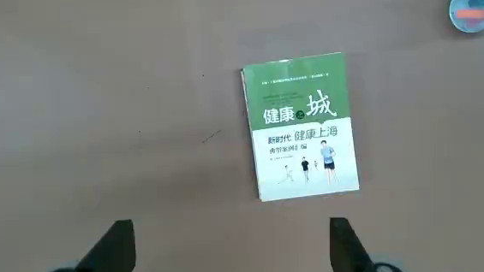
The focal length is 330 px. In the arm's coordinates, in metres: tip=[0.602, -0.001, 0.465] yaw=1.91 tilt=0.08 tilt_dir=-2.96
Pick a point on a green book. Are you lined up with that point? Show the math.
Green book: pixel (301, 125)
Going straight down, the gripper lands at: (246, 125)
Error right in the picture ≈ 0.095 m
Error up in the picture ≈ 0.002 m
Picture right, in the arm's axes = (cos(yaw), sin(yaw)) = (cos(1.91), sin(1.91)) = (-0.333, 0.943)
Picture up, in the arm's axes = (-sin(yaw), cos(yaw)) = (-0.943, -0.333)
Move = error right · picture right + error up · picture up = 0.095 · (-0.333, 0.943) + 0.002 · (-0.943, -0.333) = (-0.034, 0.089) m
Goal = tip + move = (0.602, -0.001) + (-0.034, 0.089) = (0.568, 0.088) m
Length of the move = √((-0.034)² + 0.089²) = 0.095 m
Lined up (within 0.02 m)? 0.095 ≥ 0.02, so no
